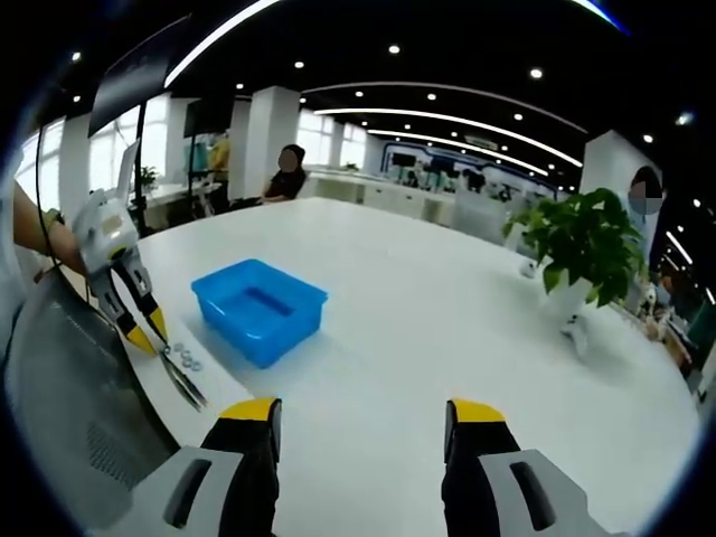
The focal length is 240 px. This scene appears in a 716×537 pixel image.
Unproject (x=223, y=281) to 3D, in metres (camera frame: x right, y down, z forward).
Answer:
(-0.210, -0.010, 0.316)

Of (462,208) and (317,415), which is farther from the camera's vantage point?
(462,208)

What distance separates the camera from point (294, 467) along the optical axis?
151mm

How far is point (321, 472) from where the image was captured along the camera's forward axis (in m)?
0.151

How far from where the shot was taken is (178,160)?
271.9 centimetres

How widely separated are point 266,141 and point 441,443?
4397 mm

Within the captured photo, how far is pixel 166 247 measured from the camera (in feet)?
1.572

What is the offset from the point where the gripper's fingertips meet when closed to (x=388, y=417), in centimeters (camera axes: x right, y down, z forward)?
(2.3, 6.8, 8.5)

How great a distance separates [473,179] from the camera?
449.4 centimetres

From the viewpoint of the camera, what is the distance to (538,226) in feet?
1.414

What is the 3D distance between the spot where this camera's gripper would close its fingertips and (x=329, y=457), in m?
0.099

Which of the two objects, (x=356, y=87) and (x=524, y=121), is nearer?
(x=524, y=121)

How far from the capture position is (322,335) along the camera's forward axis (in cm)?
30.9

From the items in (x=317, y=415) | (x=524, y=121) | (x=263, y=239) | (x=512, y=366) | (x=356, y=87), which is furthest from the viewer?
(x=356, y=87)

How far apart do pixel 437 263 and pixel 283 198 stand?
1.719 meters

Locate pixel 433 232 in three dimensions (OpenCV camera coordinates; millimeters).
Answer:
(298, -231, 928)

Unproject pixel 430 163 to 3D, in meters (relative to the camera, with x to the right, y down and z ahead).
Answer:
(1.619, -2.926, 4.851)

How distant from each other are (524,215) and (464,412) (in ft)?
1.978

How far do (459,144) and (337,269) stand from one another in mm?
5538

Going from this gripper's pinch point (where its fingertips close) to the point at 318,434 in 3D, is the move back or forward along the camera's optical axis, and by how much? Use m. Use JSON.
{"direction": "forward", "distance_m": 0.059}

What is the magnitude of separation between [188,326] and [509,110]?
186.27 inches

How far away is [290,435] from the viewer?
0.583 ft

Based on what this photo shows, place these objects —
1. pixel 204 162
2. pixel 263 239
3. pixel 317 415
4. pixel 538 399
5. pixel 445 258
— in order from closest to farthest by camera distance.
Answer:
pixel 317 415 < pixel 538 399 < pixel 263 239 < pixel 445 258 < pixel 204 162

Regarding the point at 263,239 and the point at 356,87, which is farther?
the point at 356,87

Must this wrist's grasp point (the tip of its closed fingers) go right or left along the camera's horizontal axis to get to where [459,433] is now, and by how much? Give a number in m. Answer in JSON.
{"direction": "right", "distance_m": 0.033}

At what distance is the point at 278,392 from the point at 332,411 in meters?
0.060

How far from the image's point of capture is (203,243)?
0.526 m
